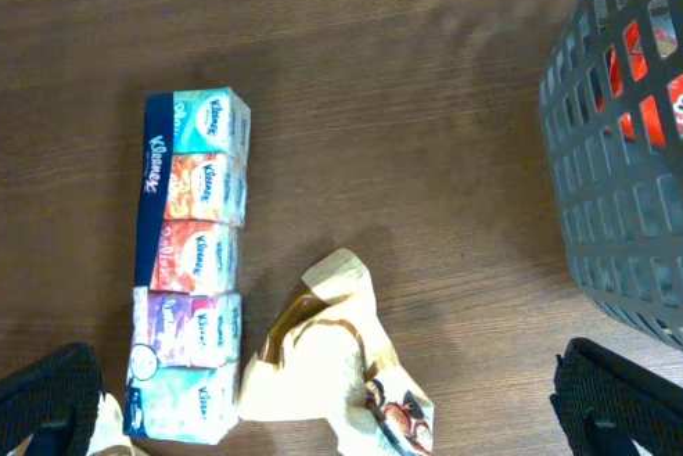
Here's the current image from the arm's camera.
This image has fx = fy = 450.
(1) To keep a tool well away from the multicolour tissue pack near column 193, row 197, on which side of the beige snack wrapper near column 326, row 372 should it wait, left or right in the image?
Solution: right
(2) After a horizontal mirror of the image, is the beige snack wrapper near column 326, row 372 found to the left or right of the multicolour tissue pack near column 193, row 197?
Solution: left
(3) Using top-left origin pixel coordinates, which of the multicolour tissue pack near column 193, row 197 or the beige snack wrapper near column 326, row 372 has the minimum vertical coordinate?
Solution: the multicolour tissue pack
